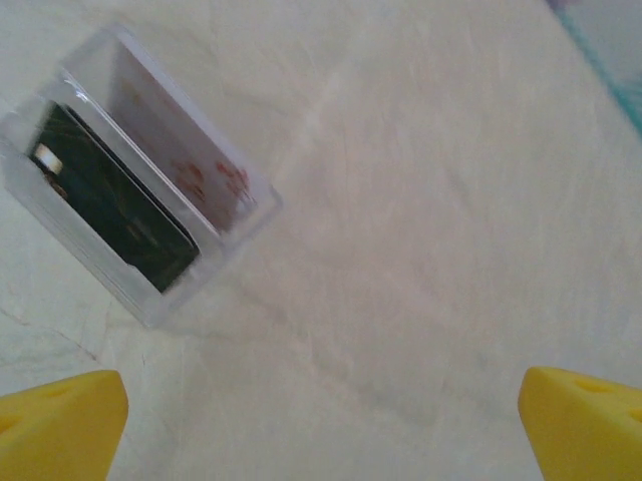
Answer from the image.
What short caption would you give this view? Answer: Clear divided container on a pale surface
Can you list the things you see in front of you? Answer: I see a clear divided container with a dark flat item in it, a pale veined surface, a teal-edged object at the corner, and my two yellow gripper fingers.
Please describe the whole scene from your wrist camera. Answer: A clear plastic container with two compartments sits at the upper left on a pale, marble-like surface. One compartment holds a dark rectangular item, and reddish marks show in the other. Yellow gripper fingertips reach in from the lower corners, and part of something with a teal edge shows at the upper right.
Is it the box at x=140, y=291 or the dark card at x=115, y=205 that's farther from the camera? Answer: box
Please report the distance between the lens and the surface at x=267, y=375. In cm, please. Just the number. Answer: 22.3
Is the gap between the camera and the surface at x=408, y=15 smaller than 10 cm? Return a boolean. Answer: false
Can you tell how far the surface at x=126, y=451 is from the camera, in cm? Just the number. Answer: 19.7
